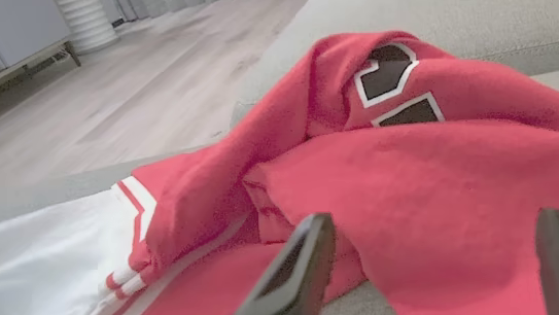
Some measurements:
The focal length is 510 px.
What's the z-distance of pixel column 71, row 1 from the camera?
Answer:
3.305 m.
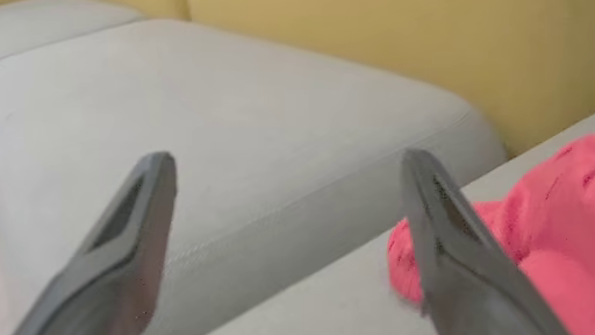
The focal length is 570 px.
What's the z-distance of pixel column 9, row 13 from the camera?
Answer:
2.026 m.
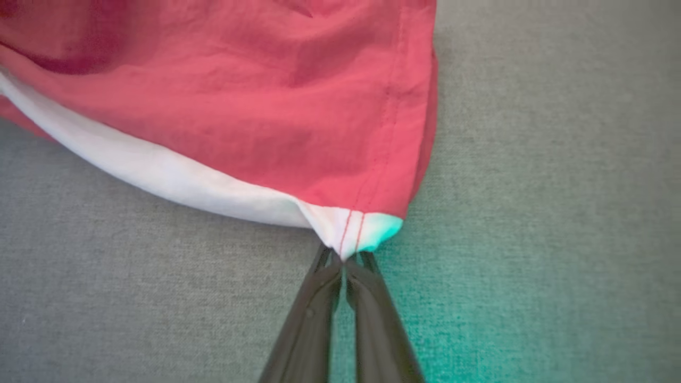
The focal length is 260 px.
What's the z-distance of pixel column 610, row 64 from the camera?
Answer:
0.132 m.
